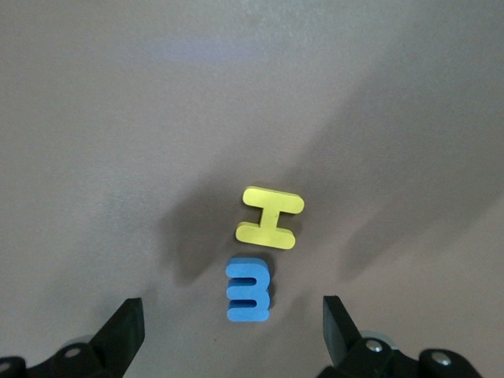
**Question:** So if I just push forward from here, do I pass within 33 mm of the small blue letter?
**Answer:** yes

**Question:** How much distance separates the camera from the small blue letter?
**Answer:** 167 mm

